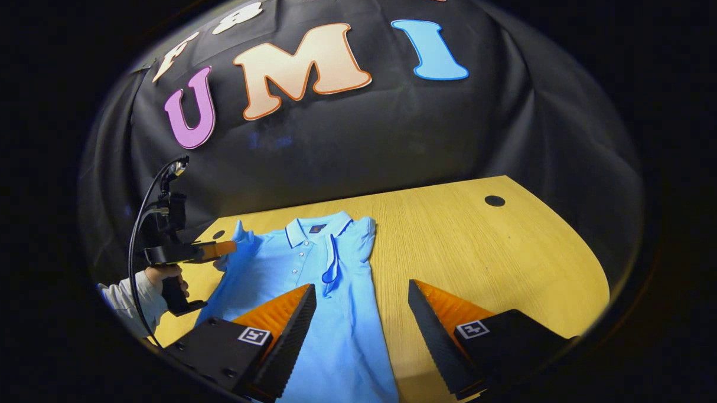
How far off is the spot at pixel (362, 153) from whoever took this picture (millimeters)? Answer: Around 479 mm
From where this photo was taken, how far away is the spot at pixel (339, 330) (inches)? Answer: Around 7.7 in
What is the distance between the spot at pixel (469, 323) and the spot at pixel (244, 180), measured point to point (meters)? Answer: Around 0.633 m
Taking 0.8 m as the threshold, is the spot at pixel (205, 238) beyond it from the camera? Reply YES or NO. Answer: NO
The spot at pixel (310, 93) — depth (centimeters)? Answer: Around 38.9 cm
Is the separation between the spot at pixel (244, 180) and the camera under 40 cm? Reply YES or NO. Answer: NO
